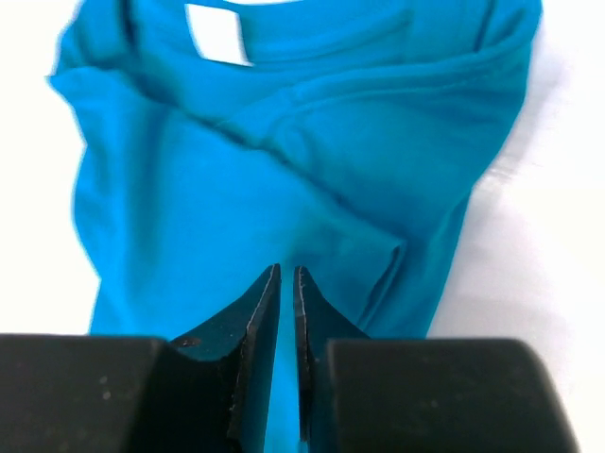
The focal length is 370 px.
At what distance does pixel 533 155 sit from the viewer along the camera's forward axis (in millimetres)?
117

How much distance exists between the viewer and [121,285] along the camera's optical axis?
194 millimetres

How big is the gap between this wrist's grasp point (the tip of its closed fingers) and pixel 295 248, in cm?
1.2

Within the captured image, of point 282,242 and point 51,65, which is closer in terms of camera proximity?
point 282,242

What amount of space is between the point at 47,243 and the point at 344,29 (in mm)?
291

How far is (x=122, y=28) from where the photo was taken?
7.34 inches

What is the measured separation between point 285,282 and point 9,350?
9.6cm

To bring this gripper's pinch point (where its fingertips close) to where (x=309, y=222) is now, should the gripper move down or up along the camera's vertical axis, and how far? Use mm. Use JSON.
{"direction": "up", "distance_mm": 21}

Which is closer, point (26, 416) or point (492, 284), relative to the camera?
point (26, 416)

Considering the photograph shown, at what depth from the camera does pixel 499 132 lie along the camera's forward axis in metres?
0.121

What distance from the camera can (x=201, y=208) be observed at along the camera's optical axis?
0.175 meters

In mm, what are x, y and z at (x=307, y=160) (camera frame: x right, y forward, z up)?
(2, 147, 28)

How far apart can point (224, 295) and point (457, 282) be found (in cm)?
10.3

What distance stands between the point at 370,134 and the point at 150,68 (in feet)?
0.384

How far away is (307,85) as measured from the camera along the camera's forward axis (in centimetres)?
14.3

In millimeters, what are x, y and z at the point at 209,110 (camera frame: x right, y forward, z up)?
(-42, 167, 55)

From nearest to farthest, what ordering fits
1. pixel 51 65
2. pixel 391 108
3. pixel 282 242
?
pixel 391 108 → pixel 282 242 → pixel 51 65

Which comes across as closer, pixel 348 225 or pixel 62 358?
pixel 62 358

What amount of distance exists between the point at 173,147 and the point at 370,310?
0.118 metres

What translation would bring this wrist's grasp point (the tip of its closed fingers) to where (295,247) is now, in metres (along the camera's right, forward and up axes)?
(0.003, 0.006, 0.010)

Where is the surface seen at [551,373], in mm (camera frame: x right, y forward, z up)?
(85, 125, -48)

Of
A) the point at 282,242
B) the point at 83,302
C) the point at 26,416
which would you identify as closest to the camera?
the point at 26,416

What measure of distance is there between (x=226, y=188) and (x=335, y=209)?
5.3 centimetres

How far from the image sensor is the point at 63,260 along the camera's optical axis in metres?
0.292

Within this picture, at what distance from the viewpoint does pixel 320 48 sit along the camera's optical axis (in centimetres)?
14.2

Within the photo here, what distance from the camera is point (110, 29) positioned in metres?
0.187

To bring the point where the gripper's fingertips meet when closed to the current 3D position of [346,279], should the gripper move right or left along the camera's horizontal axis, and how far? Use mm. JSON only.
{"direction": "right", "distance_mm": 24}
